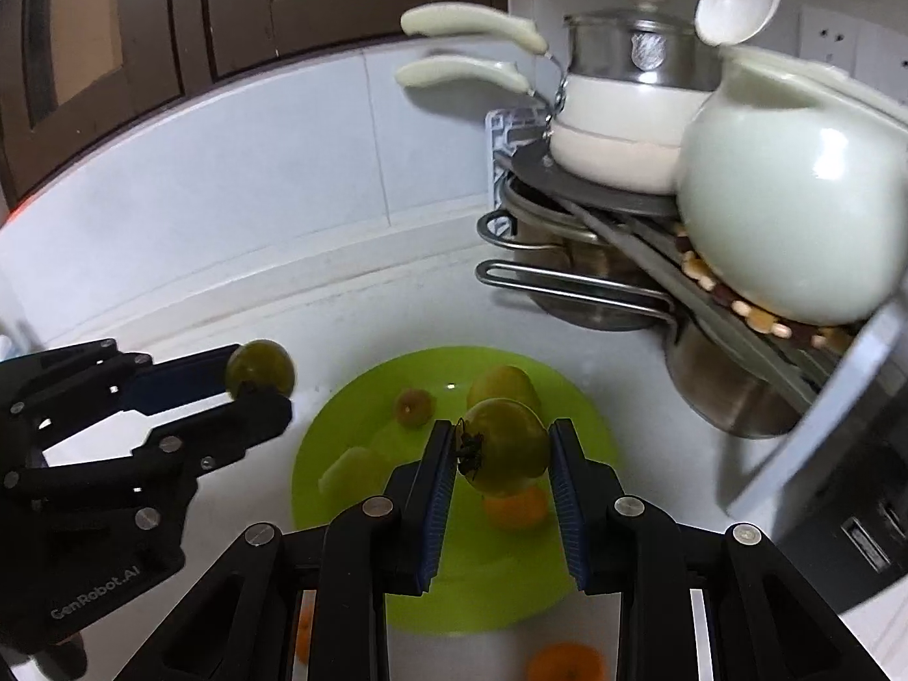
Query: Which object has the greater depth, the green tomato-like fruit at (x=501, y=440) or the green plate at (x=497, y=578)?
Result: the green plate
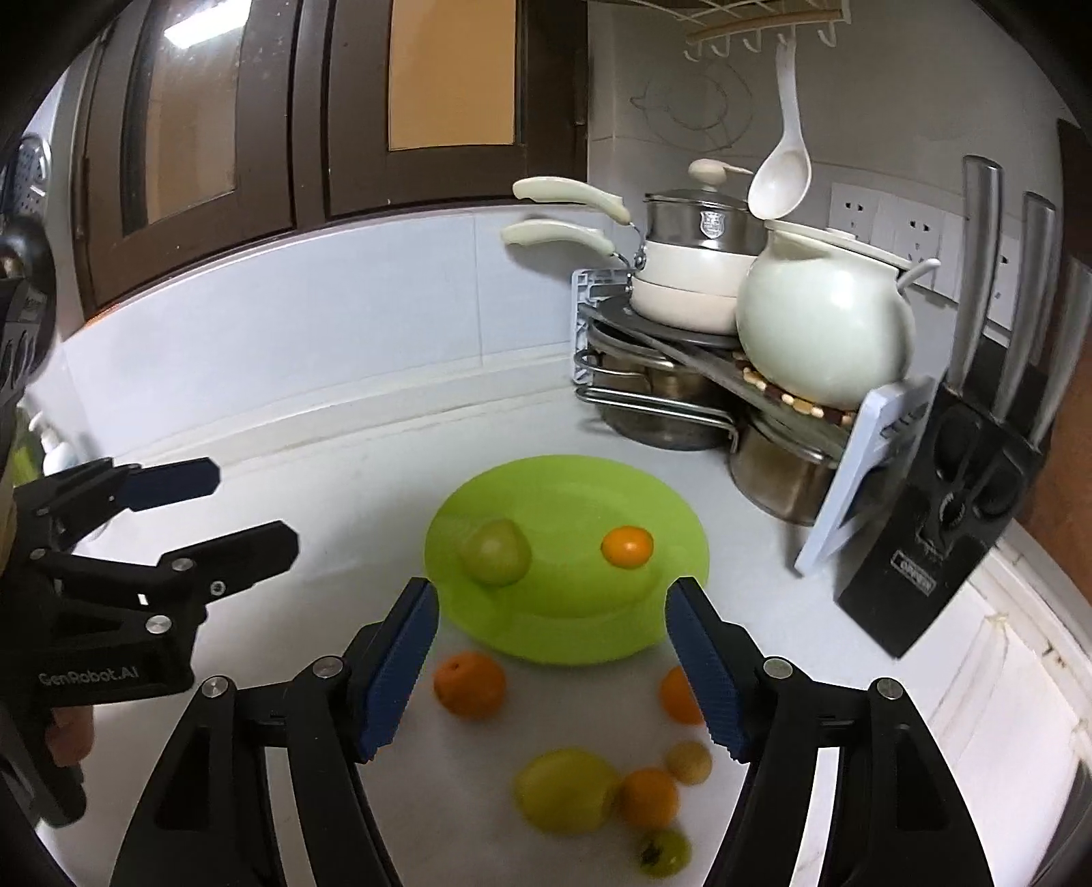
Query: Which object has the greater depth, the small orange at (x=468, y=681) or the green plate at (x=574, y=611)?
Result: the green plate
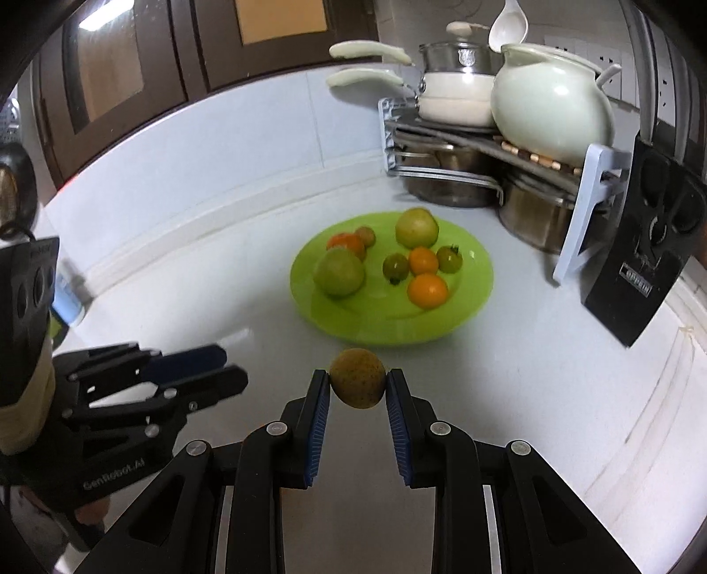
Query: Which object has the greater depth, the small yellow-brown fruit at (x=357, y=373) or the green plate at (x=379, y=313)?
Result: the green plate
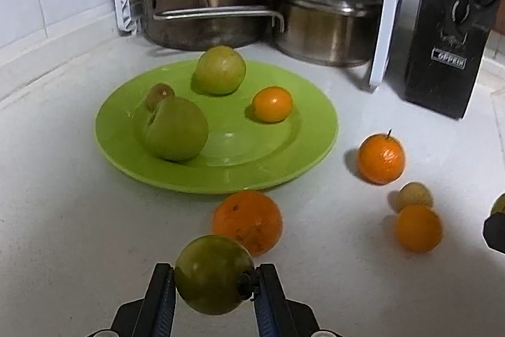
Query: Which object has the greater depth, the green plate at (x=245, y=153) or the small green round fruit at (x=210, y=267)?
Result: the green plate
